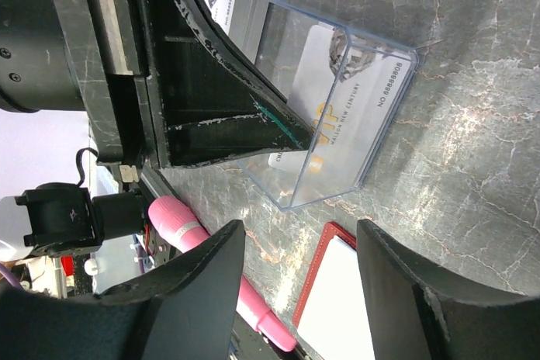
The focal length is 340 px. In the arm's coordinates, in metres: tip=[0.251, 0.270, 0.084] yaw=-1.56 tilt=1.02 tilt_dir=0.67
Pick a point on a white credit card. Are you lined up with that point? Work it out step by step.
White credit card: at (374, 73)
Going straight down, the gripper lands at: (390, 202)
Offset right in the image: about 0.001 m
Offset up in the image: about 0.073 m
Image right, in the arm's axes = (cos(yaw), sin(yaw)) = (cos(-1.56), sin(-1.56)) = (0.011, -1.000)
Image up, in the arm's axes = (-sin(yaw), cos(yaw)) = (1.000, 0.011)
Move = offset right * image right + offset up * image up = 0.001 * (0.011, -1.000) + 0.073 * (1.000, 0.011) = (0.073, 0.000) m
New position = tip + move = (0.251, 0.270) + (0.073, 0.000) = (0.324, 0.270) m
Length of the move = sqrt(0.073^2 + 0.000^2) = 0.073 m
Lined up (within 0.02 m)? 0.073 >= 0.02, so no
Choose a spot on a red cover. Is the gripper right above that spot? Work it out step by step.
Red cover: at (333, 230)
Going straight down, the gripper lands at: (390, 202)
Offset right in the image: about -0.044 m
Offset up in the image: about -0.027 m
Image right, in the arm's axes = (cos(yaw), sin(yaw)) = (cos(-1.56), sin(-1.56)) = (0.011, -1.000)
Image up, in the arm's axes = (-sin(yaw), cos(yaw)) = (1.000, 0.011)
Move = offset right * image right + offset up * image up = -0.044 * (0.011, -1.000) + (-0.027) * (1.000, 0.011) = (-0.027, 0.044) m
New position = tip + move = (0.251, 0.270) + (-0.027, 0.044) = (0.224, 0.314) m
Length of the move = sqrt((-0.027)^2 + 0.044^2) = 0.052 m
Lined up (within 0.02 m)? 0.052 >= 0.02, so no
